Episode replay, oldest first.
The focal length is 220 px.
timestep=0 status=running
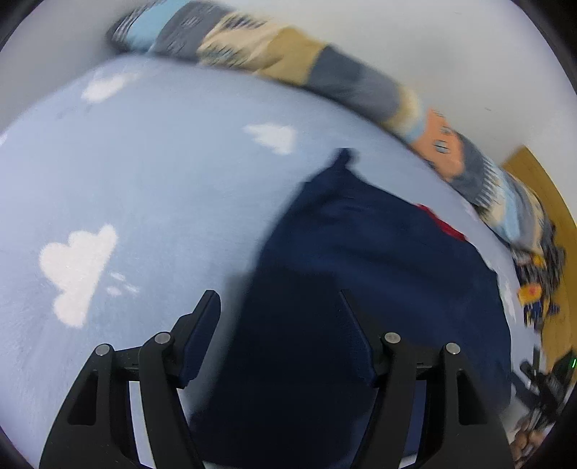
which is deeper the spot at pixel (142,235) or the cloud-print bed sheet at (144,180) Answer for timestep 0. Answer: That would be the cloud-print bed sheet at (144,180).
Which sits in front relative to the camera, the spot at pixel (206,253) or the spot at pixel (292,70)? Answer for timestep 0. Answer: Closer: the spot at pixel (206,253)
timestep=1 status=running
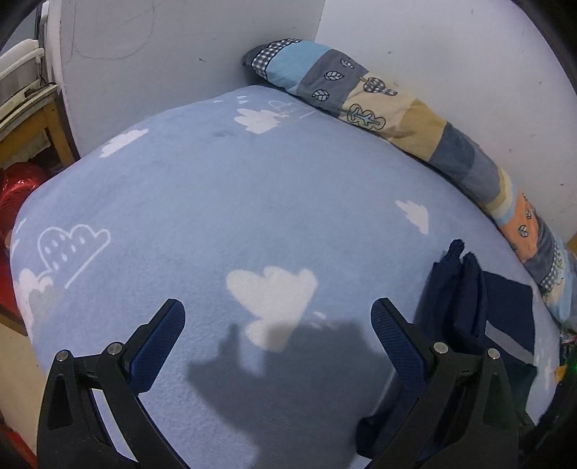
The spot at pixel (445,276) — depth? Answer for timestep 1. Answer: It's 224 mm away.
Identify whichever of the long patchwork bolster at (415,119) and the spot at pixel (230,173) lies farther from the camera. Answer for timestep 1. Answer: Probably the long patchwork bolster at (415,119).
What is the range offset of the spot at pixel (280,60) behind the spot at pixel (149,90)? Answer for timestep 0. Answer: 116 mm.
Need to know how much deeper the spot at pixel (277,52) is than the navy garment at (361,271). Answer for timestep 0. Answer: Around 192 mm, I think.
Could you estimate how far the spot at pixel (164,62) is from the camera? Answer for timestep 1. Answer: Roughly 357 mm.
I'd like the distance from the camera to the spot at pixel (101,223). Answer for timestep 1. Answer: Estimated at 219 mm.
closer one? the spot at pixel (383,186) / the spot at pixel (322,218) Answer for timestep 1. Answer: The spot at pixel (322,218) is in front.
